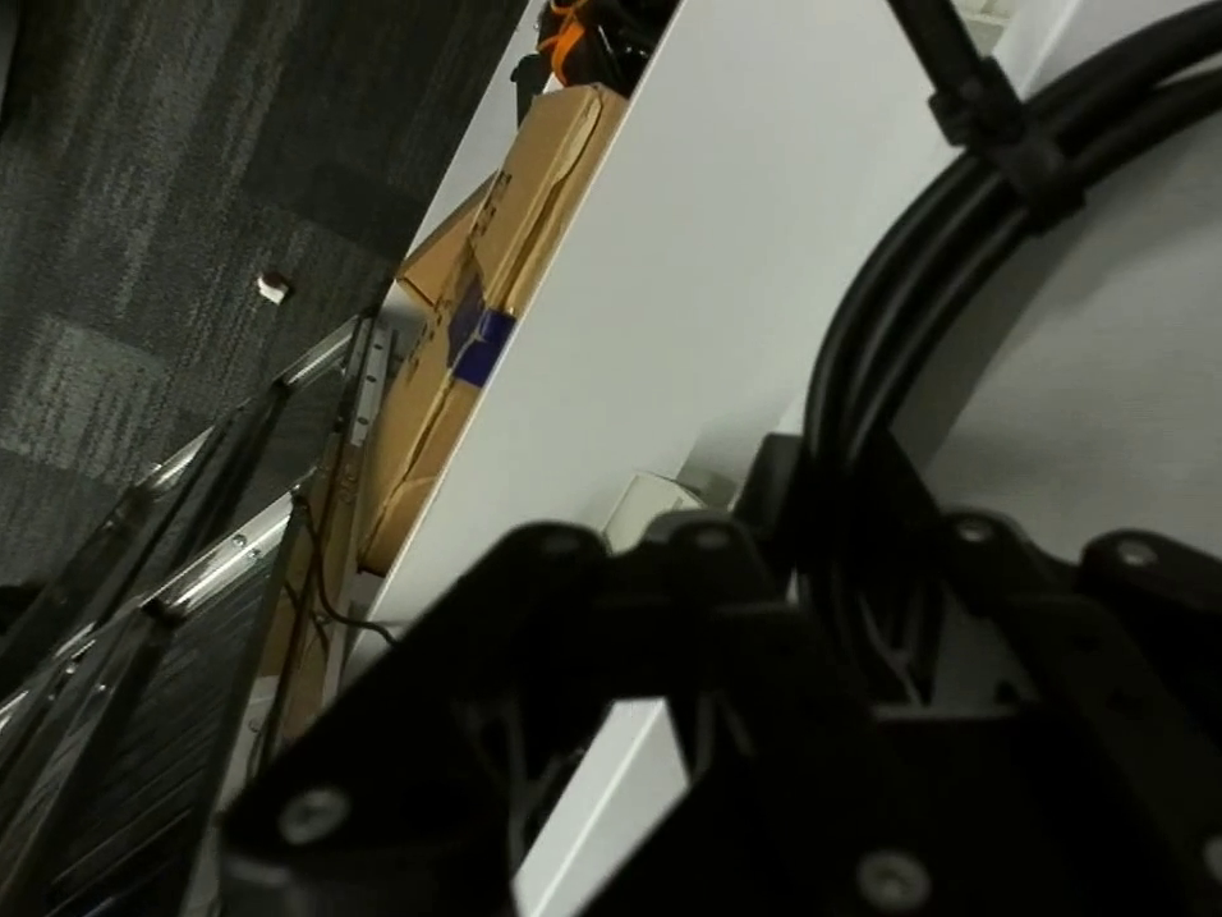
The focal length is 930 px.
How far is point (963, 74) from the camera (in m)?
0.145
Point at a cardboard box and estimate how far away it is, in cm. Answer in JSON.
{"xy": [504, 244], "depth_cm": 60.3}
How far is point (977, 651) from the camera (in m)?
0.114
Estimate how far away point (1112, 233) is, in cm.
18.5
